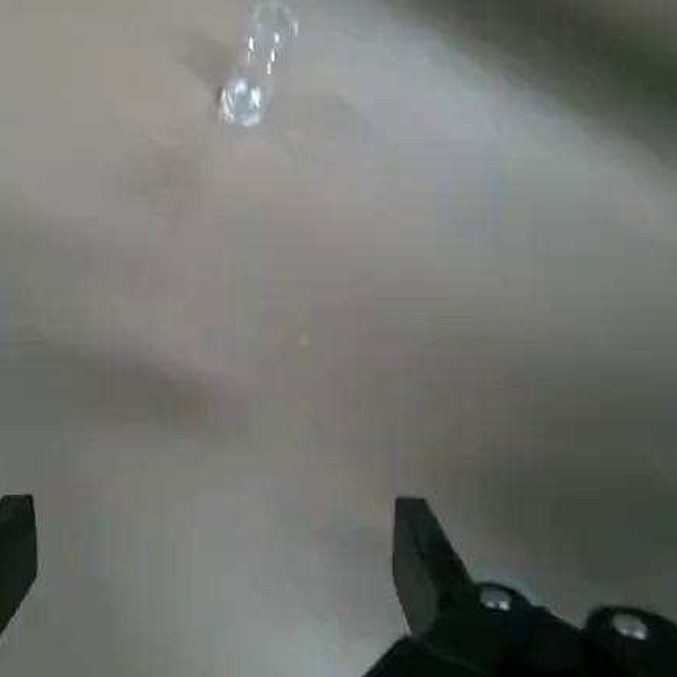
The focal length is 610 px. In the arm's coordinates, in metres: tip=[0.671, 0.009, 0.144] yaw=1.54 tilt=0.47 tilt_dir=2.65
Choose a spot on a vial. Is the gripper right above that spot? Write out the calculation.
Vial: at (261, 66)
Going straight down, the gripper lands at: (172, 500)
Error right in the picture ≈ 0.044 m
Error up in the picture ≈ 0.250 m
Picture right, in the arm's axes = (cos(yaw), sin(yaw)) = (cos(1.54), sin(1.54)) = (0.031, 1.000)
Picture up, in the arm's axes = (-sin(yaw), cos(yaw)) = (-1.000, 0.031)
Move = error right × picture right + error up × picture up = 0.044 × (0.031, 1.000) + 0.250 × (-1.000, 0.031) = (-0.249, 0.052) m
New position = tip + move = (0.671, 0.009) + (-0.249, 0.052) = (0.422, 0.061) m
Distance to move = √((-0.249)² + 0.052²) = 0.254 m
Lined up (within 0.02 m)? 0.254 ≥ 0.02, so no
